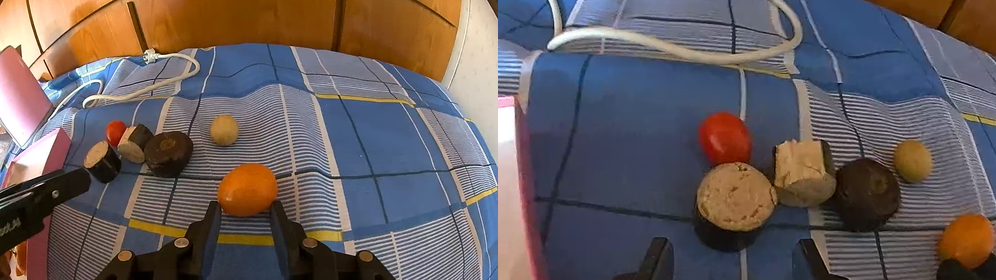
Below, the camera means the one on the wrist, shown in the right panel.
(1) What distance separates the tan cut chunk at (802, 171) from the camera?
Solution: Close to 15.4 cm.
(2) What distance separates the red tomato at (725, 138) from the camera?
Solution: Close to 16.5 cm.
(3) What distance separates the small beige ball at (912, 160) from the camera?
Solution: Close to 18.5 cm.
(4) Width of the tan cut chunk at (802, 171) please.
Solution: It measures about 2.8 cm.
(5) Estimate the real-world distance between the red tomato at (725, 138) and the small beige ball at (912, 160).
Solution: Roughly 11.8 cm in a straight line.
